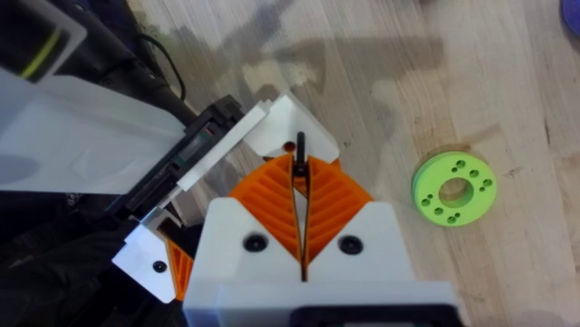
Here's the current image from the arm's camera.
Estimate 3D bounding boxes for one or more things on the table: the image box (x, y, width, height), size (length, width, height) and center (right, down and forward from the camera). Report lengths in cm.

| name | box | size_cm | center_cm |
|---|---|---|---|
| lime green ring | [411, 152, 87, 74] | [9.0, 8.4, 2.1] | [18.5, 2.7, 38.0] |

